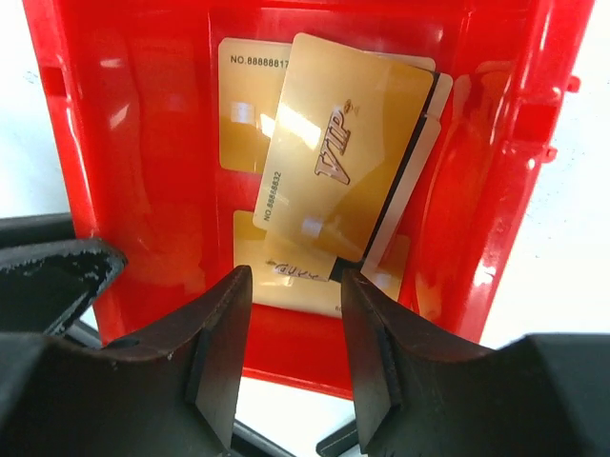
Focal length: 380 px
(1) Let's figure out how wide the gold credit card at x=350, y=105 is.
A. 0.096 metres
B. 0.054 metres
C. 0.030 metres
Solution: B.
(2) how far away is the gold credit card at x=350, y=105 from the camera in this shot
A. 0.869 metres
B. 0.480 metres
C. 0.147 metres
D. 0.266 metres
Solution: C.
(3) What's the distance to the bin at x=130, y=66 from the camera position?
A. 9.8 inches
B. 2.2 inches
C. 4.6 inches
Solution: C.
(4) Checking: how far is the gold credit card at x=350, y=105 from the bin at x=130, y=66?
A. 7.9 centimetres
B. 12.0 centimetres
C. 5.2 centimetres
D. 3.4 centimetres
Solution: A.
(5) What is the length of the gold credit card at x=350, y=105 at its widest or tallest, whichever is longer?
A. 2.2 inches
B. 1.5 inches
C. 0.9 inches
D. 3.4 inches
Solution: D.
